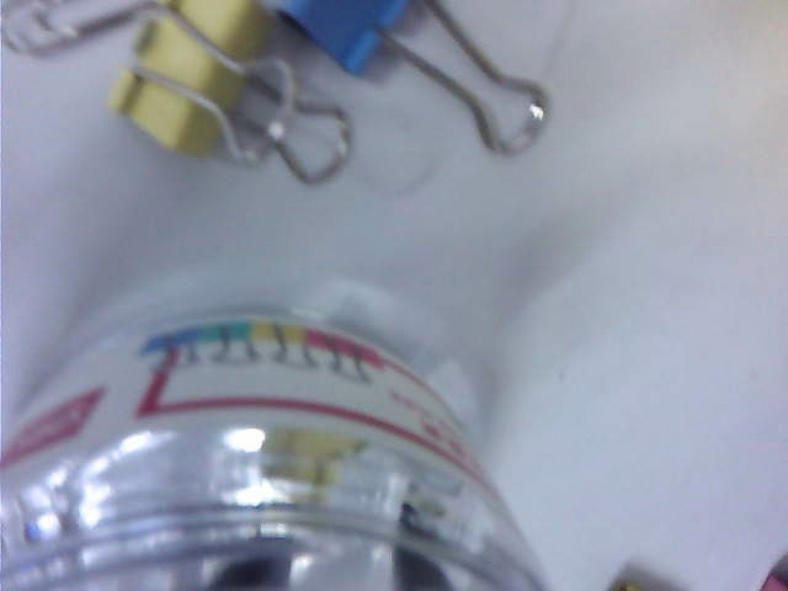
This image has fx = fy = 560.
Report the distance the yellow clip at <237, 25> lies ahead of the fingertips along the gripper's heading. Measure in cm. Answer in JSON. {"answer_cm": 3.2}
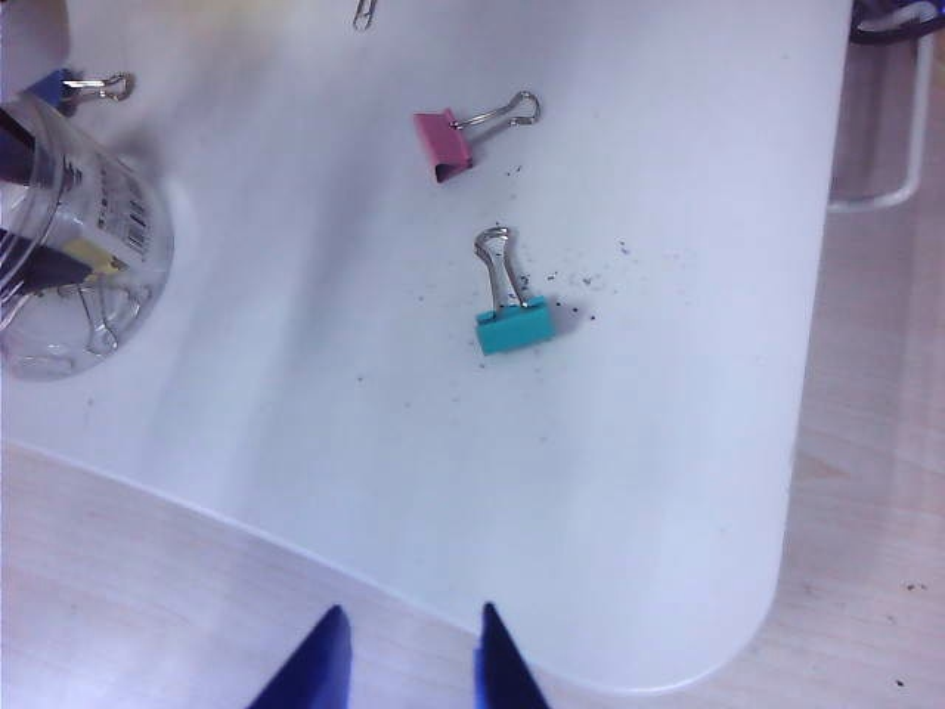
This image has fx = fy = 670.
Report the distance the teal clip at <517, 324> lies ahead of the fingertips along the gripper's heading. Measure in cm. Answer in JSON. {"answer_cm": 13.8}
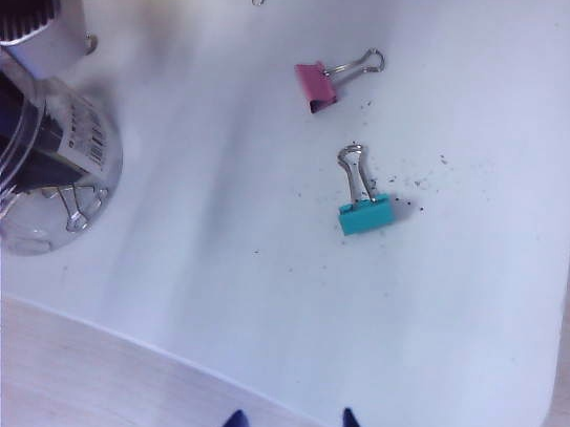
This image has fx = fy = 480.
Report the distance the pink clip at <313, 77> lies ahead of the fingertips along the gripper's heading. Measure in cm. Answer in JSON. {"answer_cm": 20.5}
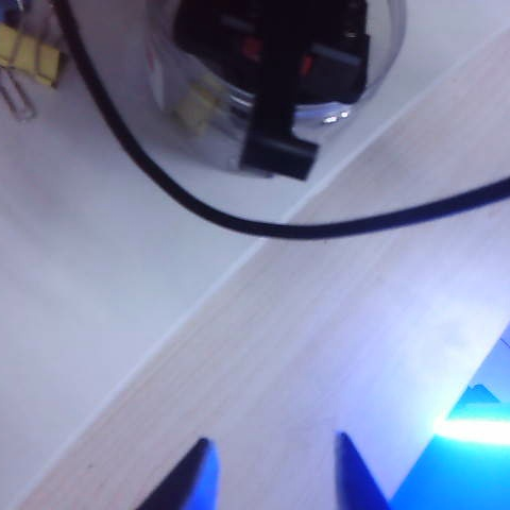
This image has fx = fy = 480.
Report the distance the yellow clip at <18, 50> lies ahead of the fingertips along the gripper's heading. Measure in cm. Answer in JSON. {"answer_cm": 15.0}
